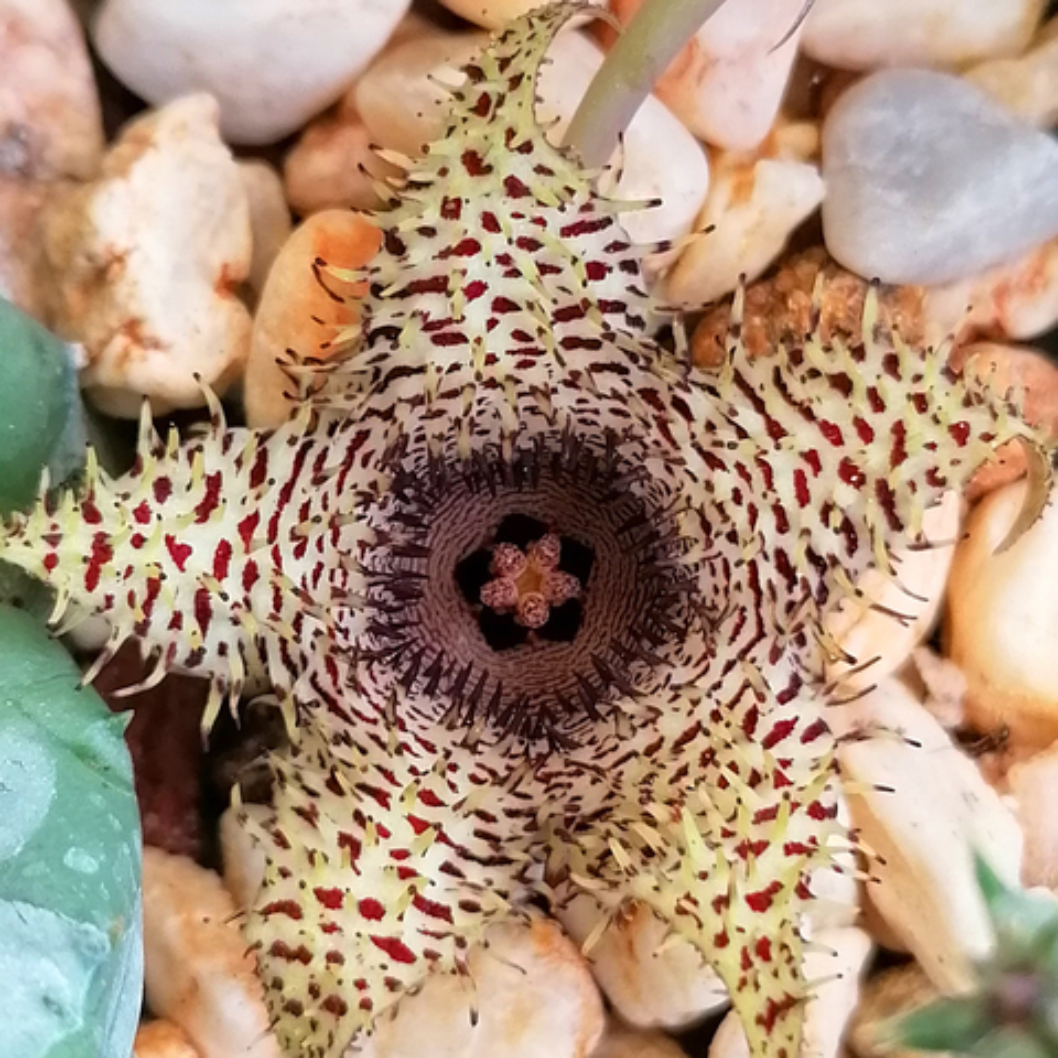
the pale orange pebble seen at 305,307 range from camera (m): 0.092
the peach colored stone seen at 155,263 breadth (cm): 0.8
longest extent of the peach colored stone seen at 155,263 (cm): 1.3
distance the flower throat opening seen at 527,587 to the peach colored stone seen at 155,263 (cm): 2.1
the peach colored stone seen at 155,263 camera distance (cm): 9.0
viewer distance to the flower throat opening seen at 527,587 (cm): 9.6
